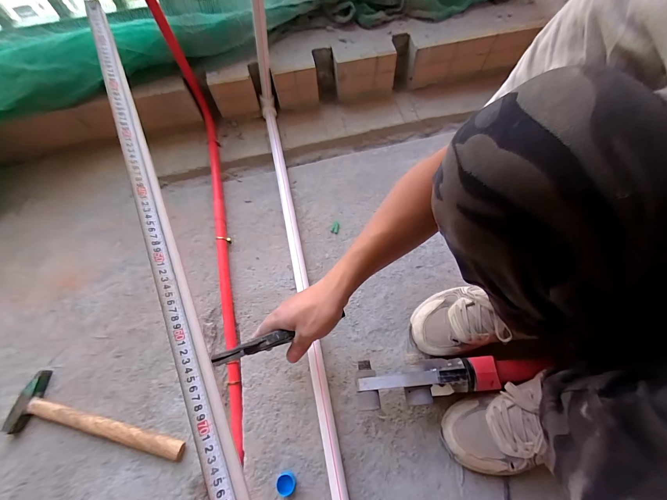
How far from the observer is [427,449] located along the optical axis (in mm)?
505

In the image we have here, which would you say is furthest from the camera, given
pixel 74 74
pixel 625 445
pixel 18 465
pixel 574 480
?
pixel 74 74

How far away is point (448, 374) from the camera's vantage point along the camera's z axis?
1.535ft

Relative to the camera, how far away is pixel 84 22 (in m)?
0.577

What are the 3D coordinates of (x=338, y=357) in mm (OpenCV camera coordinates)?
(9, 198, 565)

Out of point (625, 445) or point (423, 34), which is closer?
point (625, 445)

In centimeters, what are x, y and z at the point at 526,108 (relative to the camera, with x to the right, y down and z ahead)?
(11.3, -8.3, 18.0)

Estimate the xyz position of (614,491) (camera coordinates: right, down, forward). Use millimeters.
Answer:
(145, 125, 158)

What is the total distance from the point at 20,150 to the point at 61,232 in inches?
8.45

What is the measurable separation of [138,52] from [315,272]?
568mm

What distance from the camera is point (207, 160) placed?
0.750m

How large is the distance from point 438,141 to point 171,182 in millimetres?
676

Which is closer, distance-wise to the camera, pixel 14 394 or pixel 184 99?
pixel 14 394

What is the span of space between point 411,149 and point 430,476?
0.676m

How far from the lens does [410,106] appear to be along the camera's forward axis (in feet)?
2.716

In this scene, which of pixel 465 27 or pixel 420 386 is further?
pixel 465 27

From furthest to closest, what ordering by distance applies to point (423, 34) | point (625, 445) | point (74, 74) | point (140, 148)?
point (423, 34) → point (74, 74) → point (140, 148) → point (625, 445)

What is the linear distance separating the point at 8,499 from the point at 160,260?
502mm

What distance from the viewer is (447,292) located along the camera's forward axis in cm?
57.6

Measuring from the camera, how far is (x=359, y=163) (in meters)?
0.749

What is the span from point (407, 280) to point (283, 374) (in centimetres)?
30.0

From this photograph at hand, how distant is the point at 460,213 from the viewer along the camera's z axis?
21.3 cm

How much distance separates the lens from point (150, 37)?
0.619 m
